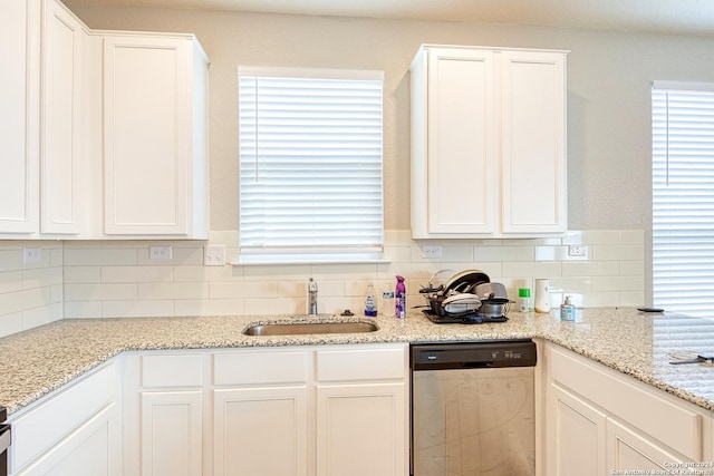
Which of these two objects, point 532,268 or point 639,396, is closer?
point 639,396

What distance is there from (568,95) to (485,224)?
1138mm

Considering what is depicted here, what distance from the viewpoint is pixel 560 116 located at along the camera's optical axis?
2223mm

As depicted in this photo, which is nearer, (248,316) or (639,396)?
(639,396)

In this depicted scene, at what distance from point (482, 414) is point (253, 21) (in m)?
2.53

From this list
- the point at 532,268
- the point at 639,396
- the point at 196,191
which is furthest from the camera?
the point at 532,268

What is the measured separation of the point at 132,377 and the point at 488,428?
165 centimetres

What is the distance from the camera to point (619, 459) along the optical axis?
4.58ft

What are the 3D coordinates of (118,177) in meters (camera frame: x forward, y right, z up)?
(1.99, -1.22, 0.31)

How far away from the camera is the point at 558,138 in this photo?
87.4 inches

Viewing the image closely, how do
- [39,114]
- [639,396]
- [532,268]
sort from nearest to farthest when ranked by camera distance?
1. [639,396]
2. [39,114]
3. [532,268]

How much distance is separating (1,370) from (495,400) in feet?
6.51

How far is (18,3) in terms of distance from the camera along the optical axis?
1519 millimetres

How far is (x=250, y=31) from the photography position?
237 centimetres

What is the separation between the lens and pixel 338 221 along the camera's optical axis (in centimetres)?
242

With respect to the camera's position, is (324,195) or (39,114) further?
(324,195)

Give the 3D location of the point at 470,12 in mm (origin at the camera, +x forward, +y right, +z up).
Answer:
(2387, 696, 1385)

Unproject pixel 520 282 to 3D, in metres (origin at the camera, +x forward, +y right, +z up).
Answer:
(2.51, 1.05, -0.29)

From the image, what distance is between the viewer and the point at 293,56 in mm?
2395

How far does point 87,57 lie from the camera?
77.4 inches

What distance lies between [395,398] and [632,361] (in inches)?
38.2

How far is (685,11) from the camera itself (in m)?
2.37

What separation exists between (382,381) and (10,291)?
182cm
